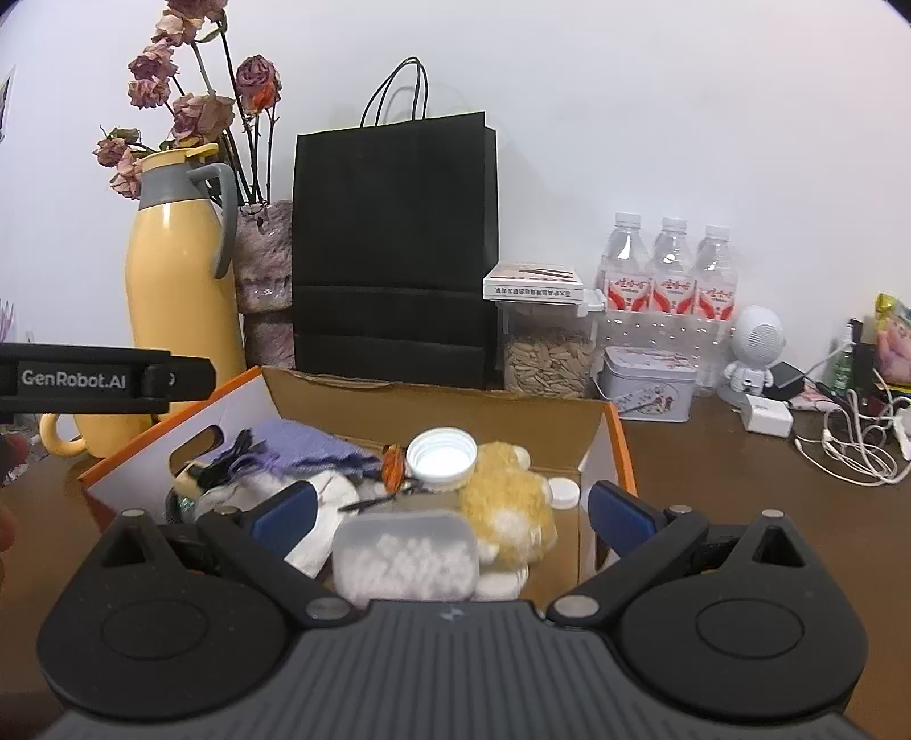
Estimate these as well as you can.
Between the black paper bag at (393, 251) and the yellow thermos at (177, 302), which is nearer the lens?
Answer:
Closer: the yellow thermos
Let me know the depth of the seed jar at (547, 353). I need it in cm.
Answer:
Looks like 46.4 cm.
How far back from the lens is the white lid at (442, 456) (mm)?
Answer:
Looks like 243 mm.
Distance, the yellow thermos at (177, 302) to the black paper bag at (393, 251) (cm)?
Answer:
That's roughly 25.4 cm.
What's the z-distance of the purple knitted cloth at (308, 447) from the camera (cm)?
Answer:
25.4 cm from the camera.
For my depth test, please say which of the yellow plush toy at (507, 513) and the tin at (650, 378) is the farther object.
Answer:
My answer is the tin.
